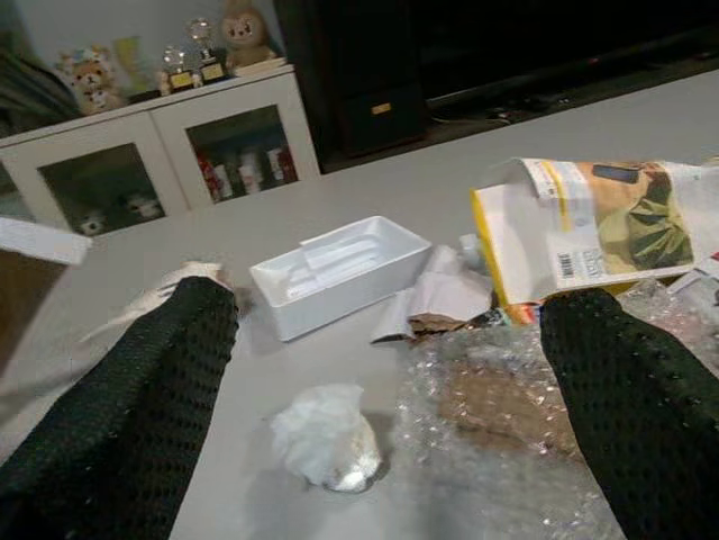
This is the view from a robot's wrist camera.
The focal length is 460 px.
**Question:** What is the Euclidean distance between the crumpled tissue seen at <326, 437> and the spot at pixel <85, 412>?
A. 17.4 centimetres
B. 25.1 centimetres
**Answer:** A

**Question:** Camera-to-crumpled tissue seen at <326, 437> range?
A. 10.0 centimetres
B. 47.9 centimetres
C. 104.7 centimetres
D. 21.9 centimetres
**Answer:** D

**Question:** Which is the far one, the spot at pixel <223, 349> or the spot at pixel <536, 497>?
A. the spot at pixel <223, 349>
B. the spot at pixel <536, 497>
**Answer:** B

